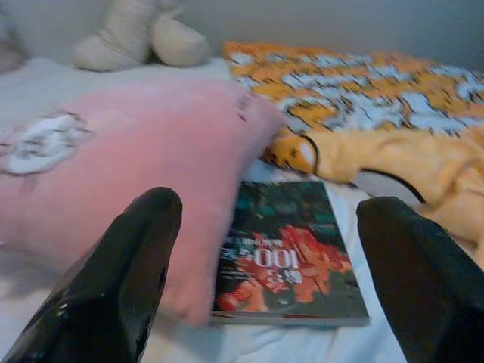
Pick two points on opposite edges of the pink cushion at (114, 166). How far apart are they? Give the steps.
True size ≈ 21.4 cm
Endpoints: (17, 129), (231, 211)
Size in the image = √((231 − 17)² + (211 − 129)²) = 229 px
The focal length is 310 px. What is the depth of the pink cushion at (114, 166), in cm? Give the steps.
Distance = focal length × true size ÷ size in the image = 310 × 21.4 ÷ 229 = 29.0 cm
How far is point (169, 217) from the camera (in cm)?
9.4
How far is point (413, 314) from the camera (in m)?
0.072
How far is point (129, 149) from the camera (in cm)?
27.0
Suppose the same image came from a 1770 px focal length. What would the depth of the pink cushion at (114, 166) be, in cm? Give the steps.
Distance = focal length × true size ÷ size in the image = 1770 × 21.4 ÷ 229 = 165.4 cm
